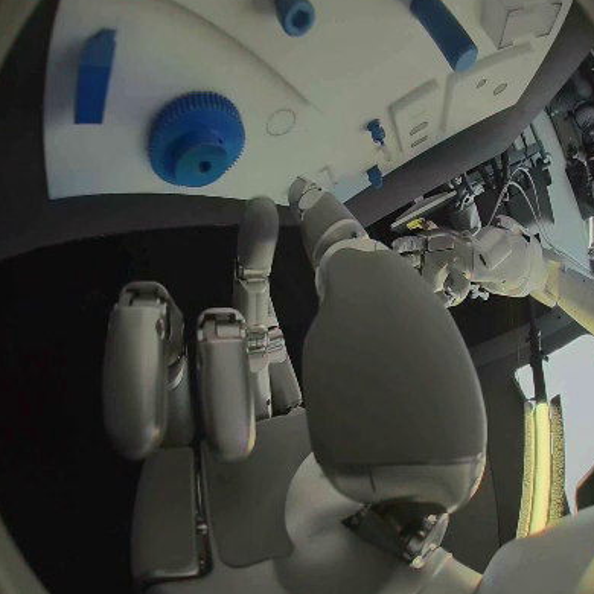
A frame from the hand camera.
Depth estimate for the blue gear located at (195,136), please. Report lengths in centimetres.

9.4 centimeters

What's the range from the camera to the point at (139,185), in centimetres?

11.7 centimeters

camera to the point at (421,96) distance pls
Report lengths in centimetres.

13.3 centimeters

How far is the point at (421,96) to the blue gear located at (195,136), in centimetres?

19.2 centimeters

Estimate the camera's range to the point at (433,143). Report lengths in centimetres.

24.0 centimeters

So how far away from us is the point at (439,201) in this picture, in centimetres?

124.4 centimeters

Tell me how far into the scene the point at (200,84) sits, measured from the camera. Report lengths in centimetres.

7.9 centimeters

